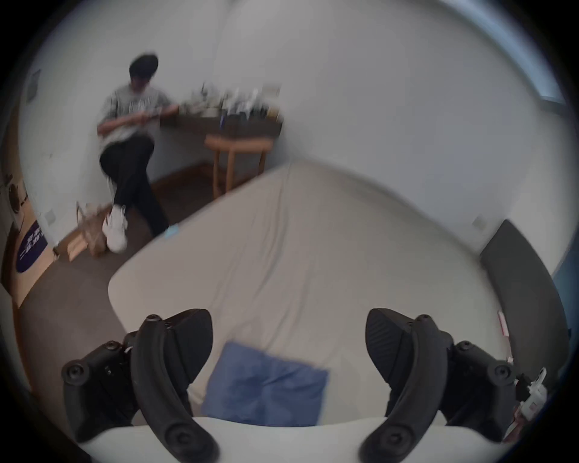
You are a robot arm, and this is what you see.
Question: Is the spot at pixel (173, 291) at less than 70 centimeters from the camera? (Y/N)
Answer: Y

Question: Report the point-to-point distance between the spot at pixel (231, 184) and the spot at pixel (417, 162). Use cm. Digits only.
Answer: 135.7

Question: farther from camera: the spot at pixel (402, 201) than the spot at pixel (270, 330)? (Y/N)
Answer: Y

